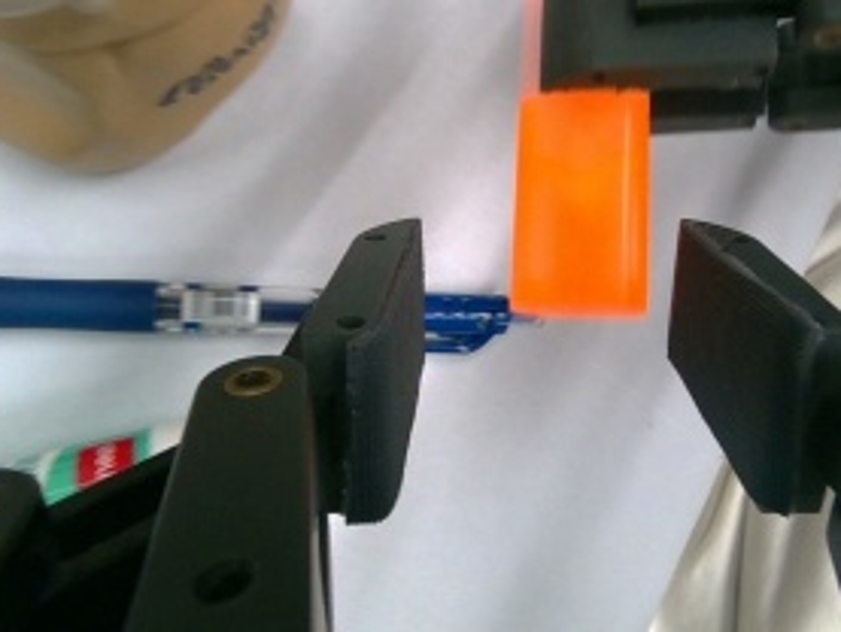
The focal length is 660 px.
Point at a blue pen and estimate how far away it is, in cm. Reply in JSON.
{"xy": [132, 305], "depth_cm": 14.5}
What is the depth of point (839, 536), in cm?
7.3
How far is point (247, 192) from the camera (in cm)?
16.6
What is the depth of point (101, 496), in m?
0.067
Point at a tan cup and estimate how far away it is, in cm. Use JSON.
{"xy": [89, 89], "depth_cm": 11.3}
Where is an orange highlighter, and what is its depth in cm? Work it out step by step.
Pixel: (581, 214)
Endpoints: (520, 110), (648, 110)
Apparent size = 648 - 520 = 128 px
Actual size ~ 2.3 cm
Depth = focal length * actual size / apparent size = 660 * 2.3 / 128 = 11.9 cm
